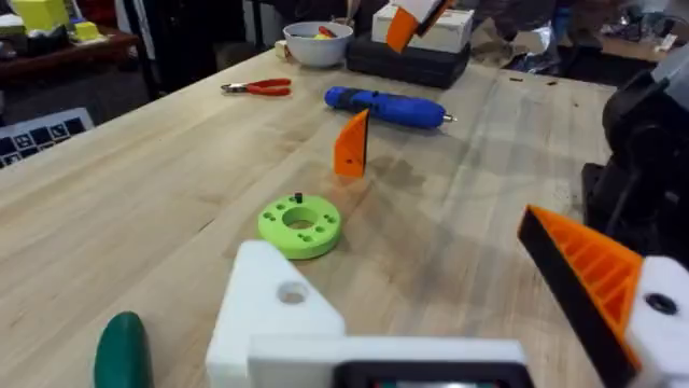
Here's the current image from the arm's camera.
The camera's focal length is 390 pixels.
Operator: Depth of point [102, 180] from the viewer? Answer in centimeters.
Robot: 50.4 cm
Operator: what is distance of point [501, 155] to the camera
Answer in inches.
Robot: 22.7 in
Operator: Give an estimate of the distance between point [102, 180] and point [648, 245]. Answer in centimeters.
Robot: 63.2 cm
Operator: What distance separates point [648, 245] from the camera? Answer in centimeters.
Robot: 39.7 cm
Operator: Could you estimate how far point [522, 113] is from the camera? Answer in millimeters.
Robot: 696 mm
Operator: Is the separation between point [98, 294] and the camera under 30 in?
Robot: Yes
